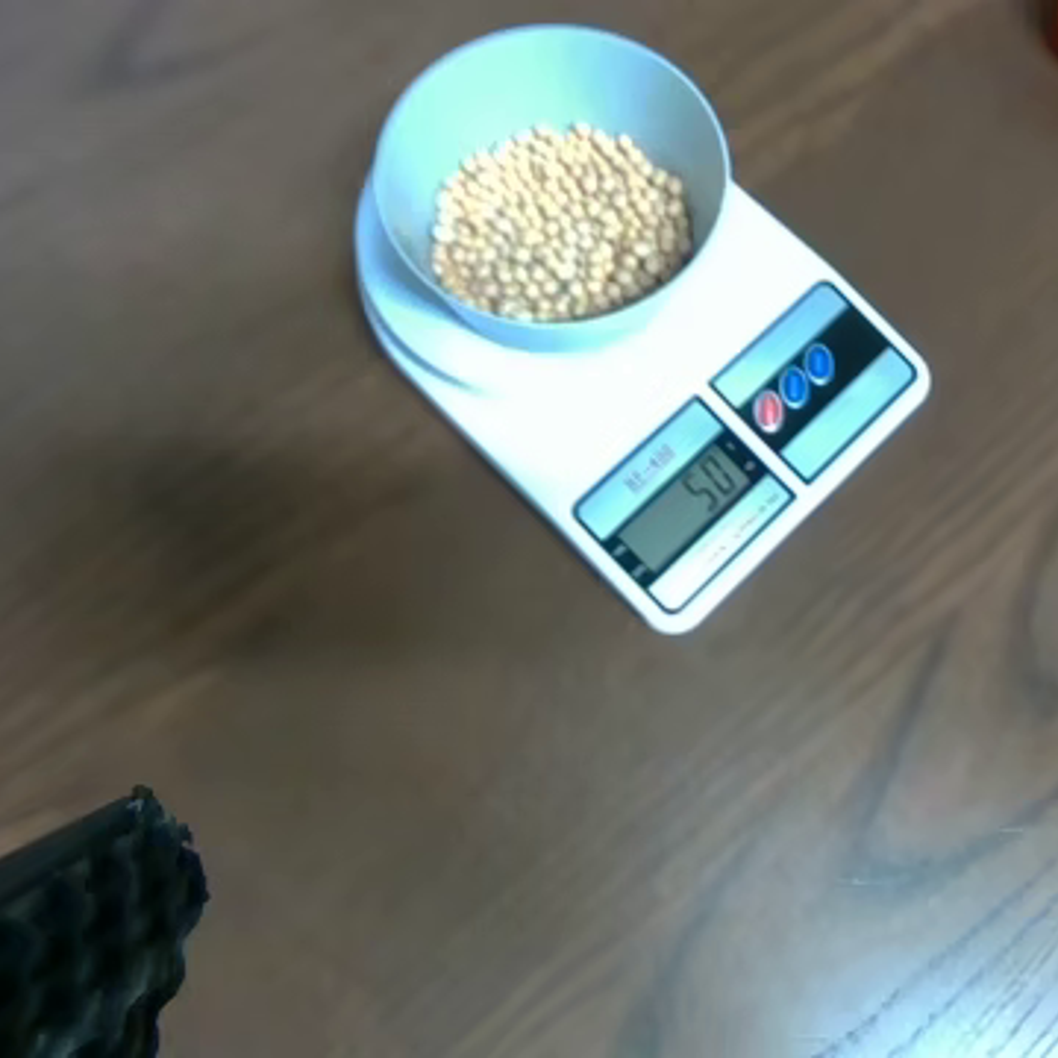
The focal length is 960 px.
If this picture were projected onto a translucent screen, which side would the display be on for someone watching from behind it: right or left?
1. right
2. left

2.

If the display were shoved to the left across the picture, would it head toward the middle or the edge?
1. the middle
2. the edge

1.

